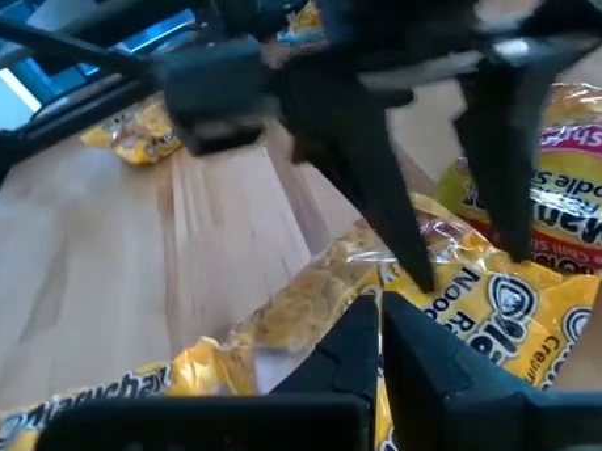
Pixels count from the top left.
**Advance the TCP 28 inches along its approach direction: would it remain short of the yellow packet at pixel column 138, row 135? (Y/N)**
N.

**am i left of the yellow packet at pixel column 138, row 135
(Y/N)**
N.

**Give the up/down error between the gripper's forward axis and the yellow packet at pixel column 138, row 135, measured in the wrist camera view.**
Looks like 0.2 inches up.

